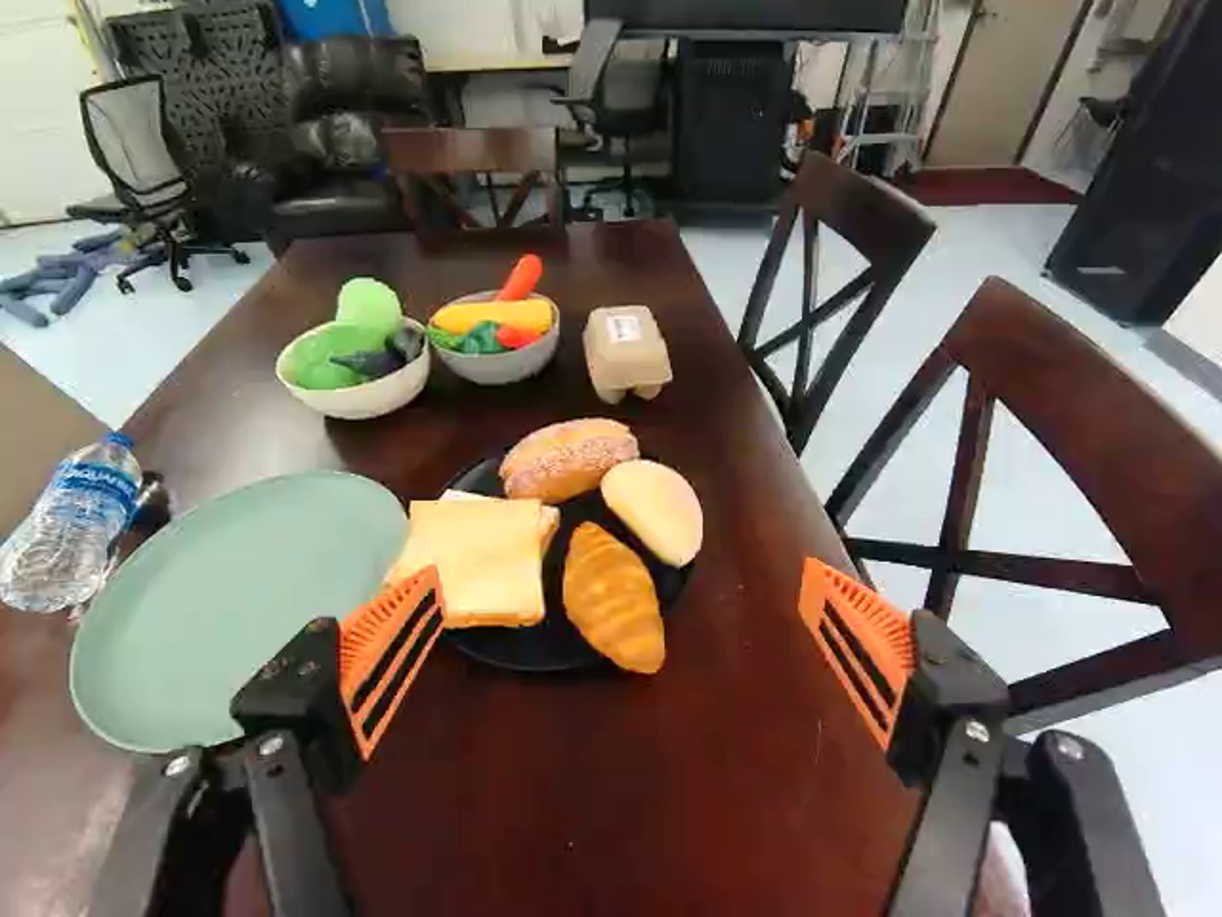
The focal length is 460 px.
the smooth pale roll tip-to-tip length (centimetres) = 10
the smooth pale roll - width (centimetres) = 6
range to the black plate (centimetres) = 35
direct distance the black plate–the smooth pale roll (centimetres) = 15
